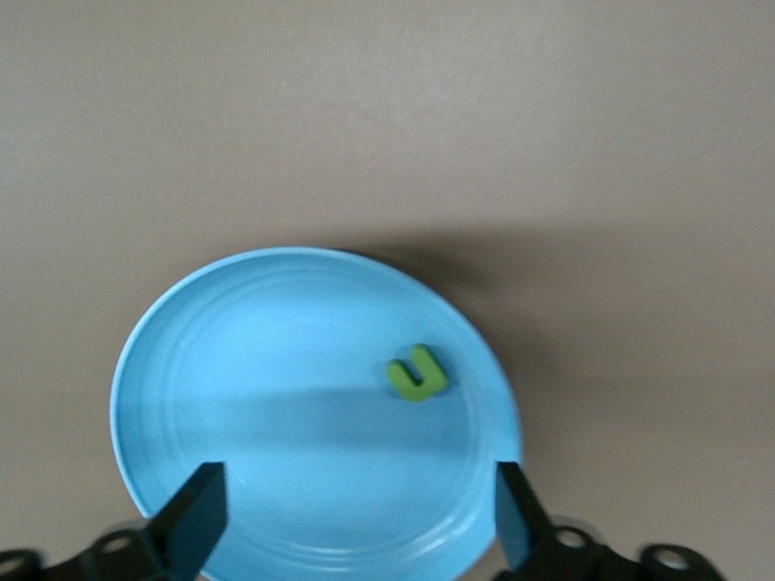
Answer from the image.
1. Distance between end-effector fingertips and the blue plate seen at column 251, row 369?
About 3.8 inches
